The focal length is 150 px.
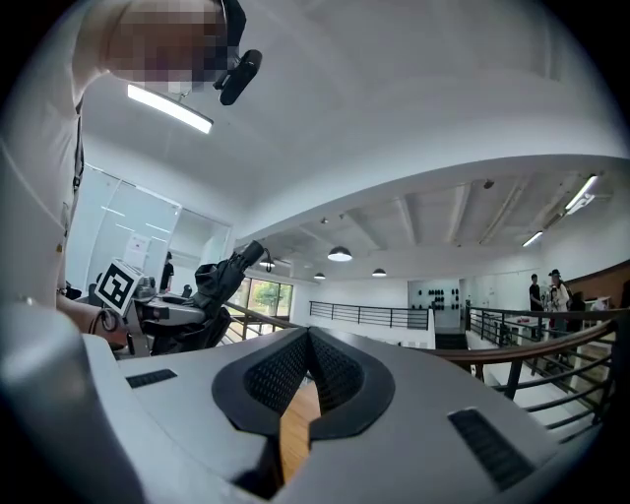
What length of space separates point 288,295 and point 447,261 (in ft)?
24.321

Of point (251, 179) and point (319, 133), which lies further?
point (251, 179)

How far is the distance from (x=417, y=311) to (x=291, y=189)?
6.645 m

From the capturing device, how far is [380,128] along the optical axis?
1231 mm

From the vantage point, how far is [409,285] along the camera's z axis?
5.715 metres

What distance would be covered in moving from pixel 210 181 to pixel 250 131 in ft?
3.814

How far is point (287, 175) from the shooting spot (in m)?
2.147

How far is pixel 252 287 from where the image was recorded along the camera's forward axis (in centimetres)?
619.2

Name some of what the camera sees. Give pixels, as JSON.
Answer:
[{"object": "umbrella", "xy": [222, 281]}]

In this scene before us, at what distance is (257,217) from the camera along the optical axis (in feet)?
7.785

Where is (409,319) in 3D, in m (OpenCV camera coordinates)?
(3.911, 2.812, 5.281)

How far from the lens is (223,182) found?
96.89 inches

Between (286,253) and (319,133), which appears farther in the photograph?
(286,253)

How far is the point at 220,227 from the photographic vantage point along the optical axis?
2502mm

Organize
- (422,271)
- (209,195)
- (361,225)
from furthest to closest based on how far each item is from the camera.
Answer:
(422,271) > (361,225) > (209,195)

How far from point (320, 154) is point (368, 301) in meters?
6.315

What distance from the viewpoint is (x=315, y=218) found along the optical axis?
1.689m

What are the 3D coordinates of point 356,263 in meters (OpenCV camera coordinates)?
(1.965, 0.536, 6.823)
